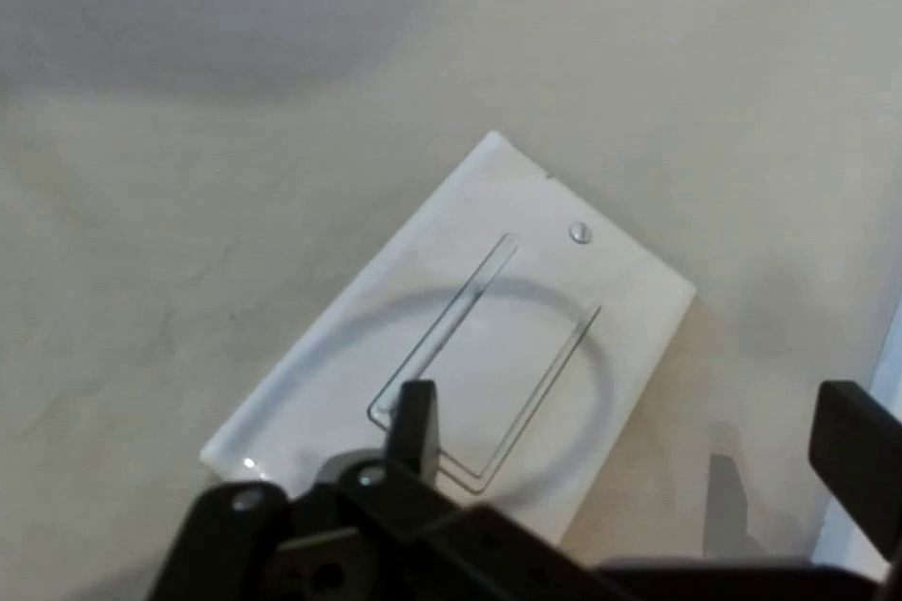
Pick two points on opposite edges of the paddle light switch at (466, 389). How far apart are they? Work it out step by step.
Physical size ~ 8.1 cm
Endpoints: (342, 292), (590, 486)
Size in pixels = sqrt((590 - 342)**2 + (486 - 292)**2) = 315 px
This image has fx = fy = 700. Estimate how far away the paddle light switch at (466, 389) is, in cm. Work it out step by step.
Depth = focal length * physical size / size in pixels = 700 * 8.1 / 315 = 18.0 cm
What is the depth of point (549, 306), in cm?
19.3
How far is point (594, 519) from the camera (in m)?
0.181
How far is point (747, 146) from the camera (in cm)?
25.2
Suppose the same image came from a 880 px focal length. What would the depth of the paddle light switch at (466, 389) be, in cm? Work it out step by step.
Depth = focal length * physical size / size in pixels = 880 * 8.1 / 315 = 22.6 cm
